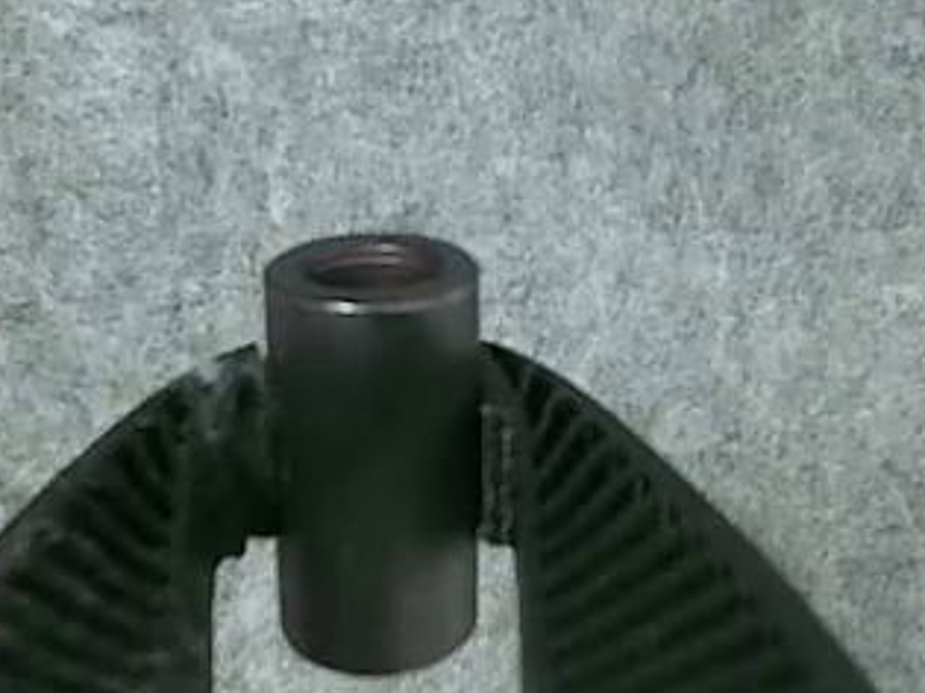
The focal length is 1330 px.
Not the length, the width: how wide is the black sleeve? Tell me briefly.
Something like 20 mm.
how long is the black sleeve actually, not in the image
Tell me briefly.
Roughly 44 mm.
